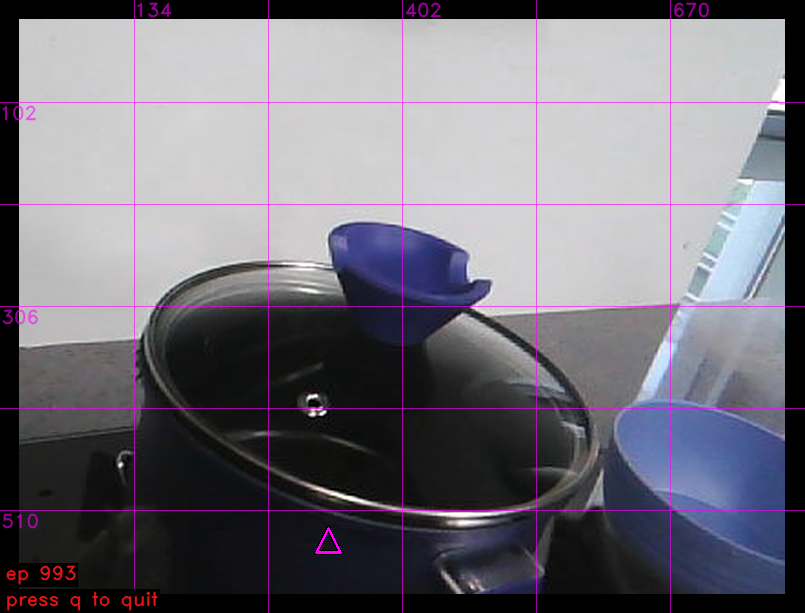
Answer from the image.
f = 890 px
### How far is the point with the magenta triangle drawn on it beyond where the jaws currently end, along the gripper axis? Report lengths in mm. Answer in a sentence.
The gripper's remaining advance to be level with the point with the magenta triangle drawn on it is 126 millimetres.

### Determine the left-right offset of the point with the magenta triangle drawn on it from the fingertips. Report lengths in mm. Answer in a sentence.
Lining my fingers up with the point with the magenta triangle drawn on it takes a sideways move of 8 millimetres left.

